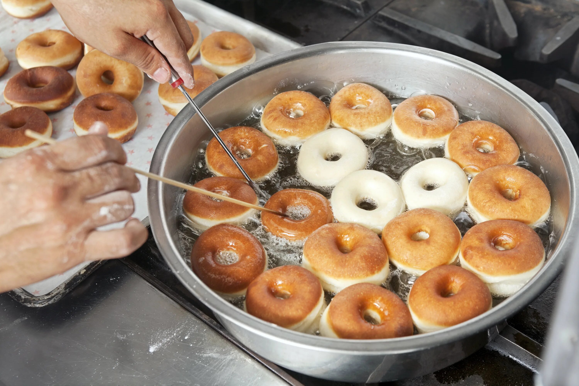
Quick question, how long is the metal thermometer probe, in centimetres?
21.7 centimeters end to end.

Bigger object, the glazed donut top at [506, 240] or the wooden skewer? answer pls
It'd be the wooden skewer.

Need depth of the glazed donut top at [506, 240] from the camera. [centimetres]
Roughly 69.7 centimeters.

